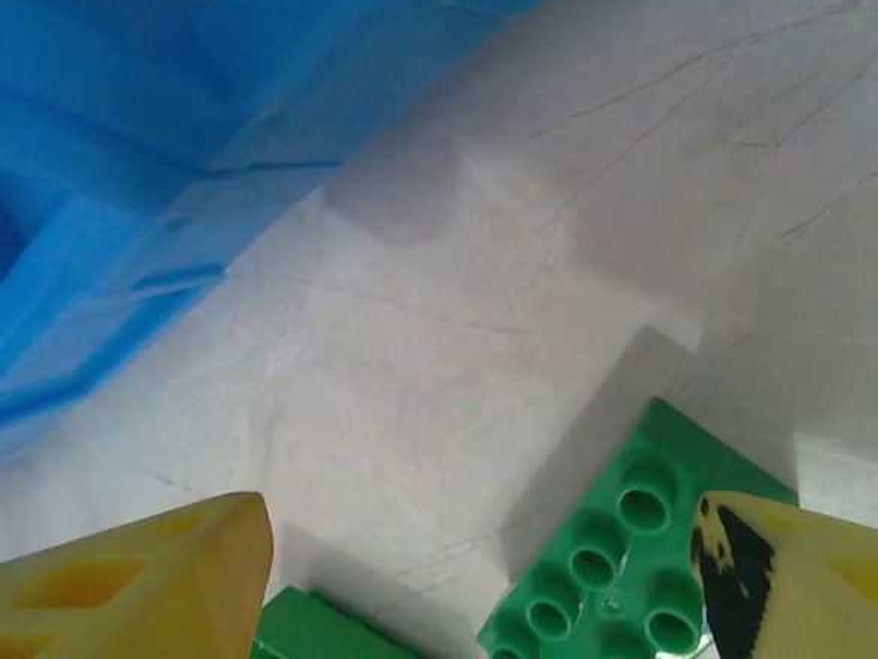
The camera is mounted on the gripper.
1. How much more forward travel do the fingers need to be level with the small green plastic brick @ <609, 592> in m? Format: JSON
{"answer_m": 0.008}
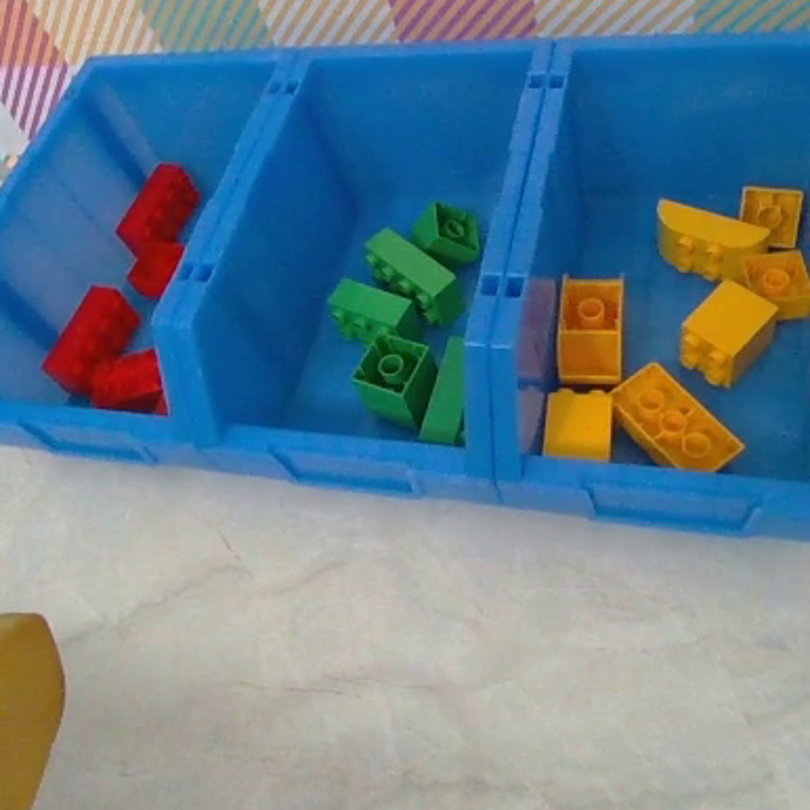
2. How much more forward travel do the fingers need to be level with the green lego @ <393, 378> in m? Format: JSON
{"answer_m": 0.310}
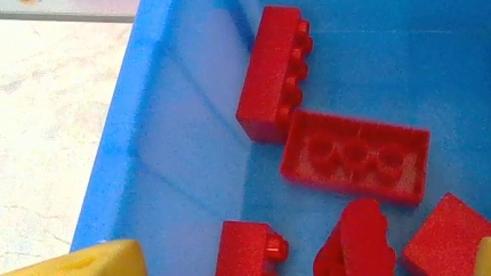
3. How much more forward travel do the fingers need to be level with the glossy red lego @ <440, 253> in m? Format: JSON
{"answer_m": 0.059}
